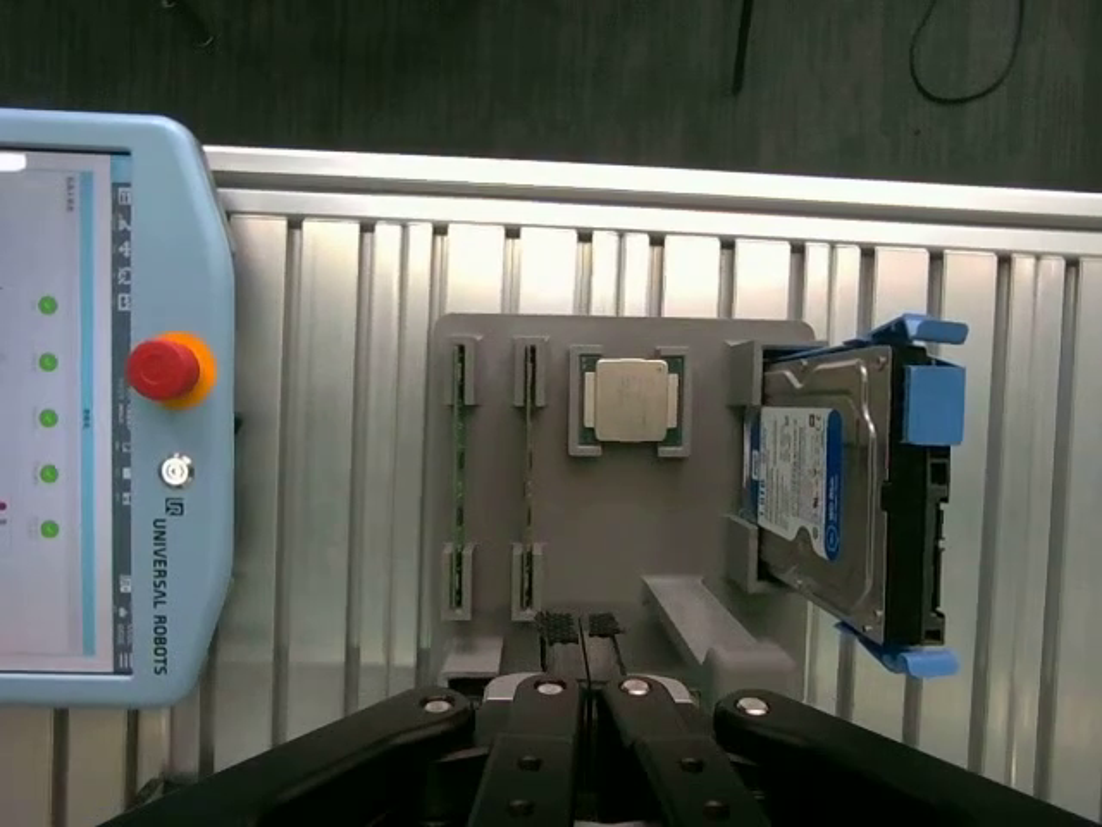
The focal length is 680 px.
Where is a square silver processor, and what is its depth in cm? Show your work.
Pixel: (629, 391)
Opposite edges: (584, 400), (675, 400)
Span in pixels = 675 - 584 = 91 px
Physical span: about 4.8 cm
Depth = focal length * physical span / span in pixels = 680 * 4.8 / 91 = 35.9 cm
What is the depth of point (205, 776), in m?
0.37
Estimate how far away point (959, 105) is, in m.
1.26
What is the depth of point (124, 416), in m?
0.34
